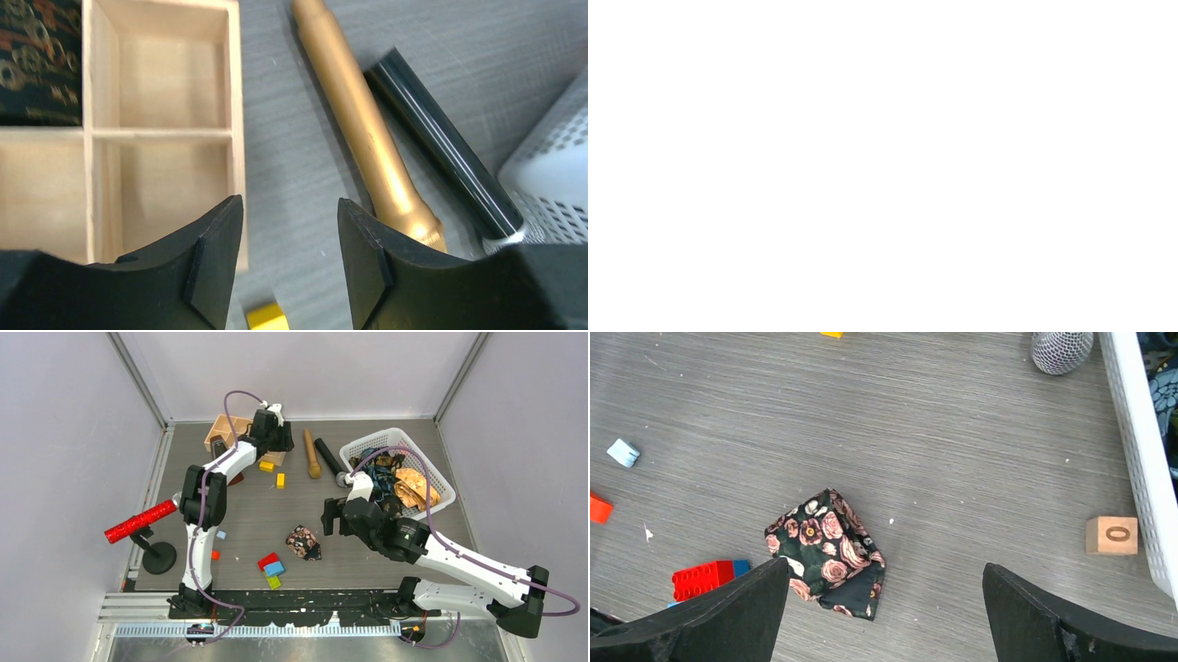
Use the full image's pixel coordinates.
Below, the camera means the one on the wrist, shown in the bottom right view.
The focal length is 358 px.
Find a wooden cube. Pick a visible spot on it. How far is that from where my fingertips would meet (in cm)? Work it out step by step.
Where the fingertips would meet: pixel (882, 571), depth: about 14.9 cm
Wooden cube: pixel (1111, 535), depth: about 28.8 cm
Ahead = object depth - fingertip depth = 28.8 - 14.9 = 13.9 cm
Right of the fingertips: about 18.3 cm
Down from the fingertips: about -1.3 cm
Total distance = sqrt(ahead^2 + right^2 + down^2) = sqrt(13.9^2 + 18.3^2 + (-1.3)^2) = 23.0 cm
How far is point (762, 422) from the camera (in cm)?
38.9
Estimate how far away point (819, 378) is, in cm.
38.2
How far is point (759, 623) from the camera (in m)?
0.120
